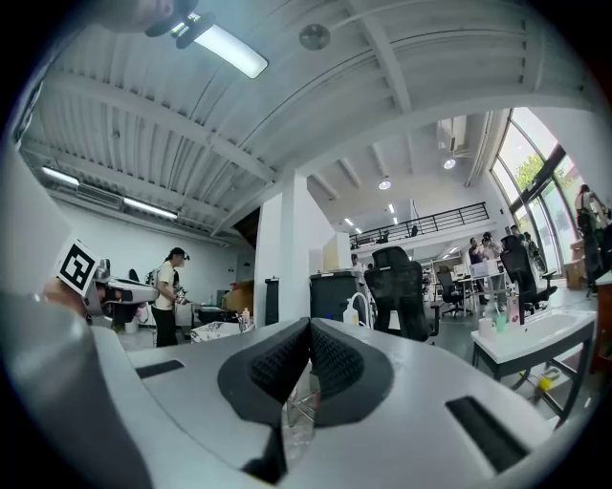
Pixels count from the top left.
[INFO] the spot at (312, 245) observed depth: 3.24 m
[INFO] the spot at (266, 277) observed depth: 2.18 m
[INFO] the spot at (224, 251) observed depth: 4.23 m
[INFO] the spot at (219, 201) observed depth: 2.72 m
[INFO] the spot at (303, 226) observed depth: 1.65 m
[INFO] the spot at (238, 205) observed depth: 2.65 m
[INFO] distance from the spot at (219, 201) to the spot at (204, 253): 2.01 m
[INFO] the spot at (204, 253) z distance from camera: 3.79 m
